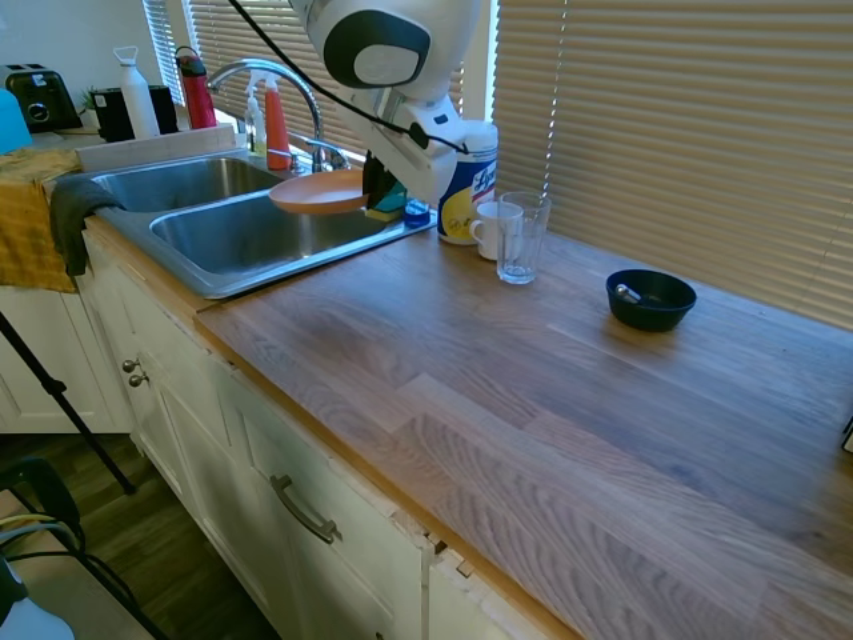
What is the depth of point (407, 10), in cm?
50.7
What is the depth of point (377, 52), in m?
0.510
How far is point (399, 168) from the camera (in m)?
0.689
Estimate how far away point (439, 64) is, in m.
0.568
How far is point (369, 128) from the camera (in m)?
0.694
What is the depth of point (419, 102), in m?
0.604
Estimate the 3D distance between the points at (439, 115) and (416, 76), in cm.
7.8
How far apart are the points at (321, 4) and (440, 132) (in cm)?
18.4
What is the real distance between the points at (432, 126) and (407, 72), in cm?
8.4
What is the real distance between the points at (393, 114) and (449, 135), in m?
0.071
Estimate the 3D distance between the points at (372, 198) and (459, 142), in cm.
18.1
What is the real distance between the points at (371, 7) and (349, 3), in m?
0.020
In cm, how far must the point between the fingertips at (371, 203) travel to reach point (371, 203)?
2.0
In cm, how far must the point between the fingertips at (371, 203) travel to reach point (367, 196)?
2.1
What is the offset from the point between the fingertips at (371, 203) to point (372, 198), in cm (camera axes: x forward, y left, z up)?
-2.7, -0.5, 0.2
